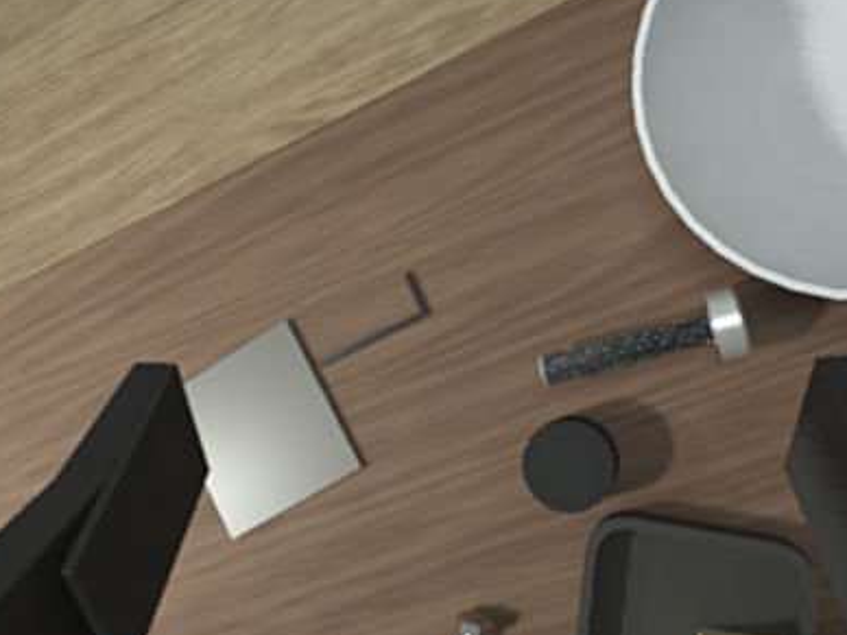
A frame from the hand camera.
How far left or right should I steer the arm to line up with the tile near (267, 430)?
Estimate: 112 mm to the left.

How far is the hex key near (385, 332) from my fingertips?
273 mm from the fingertips.

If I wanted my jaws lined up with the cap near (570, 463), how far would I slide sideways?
For the cap near (570, 463): 40 mm to the right.

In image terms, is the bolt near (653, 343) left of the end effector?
No.

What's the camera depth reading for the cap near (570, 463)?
Maybe 349 mm.

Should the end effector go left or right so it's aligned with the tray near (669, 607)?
Confirmed: right.

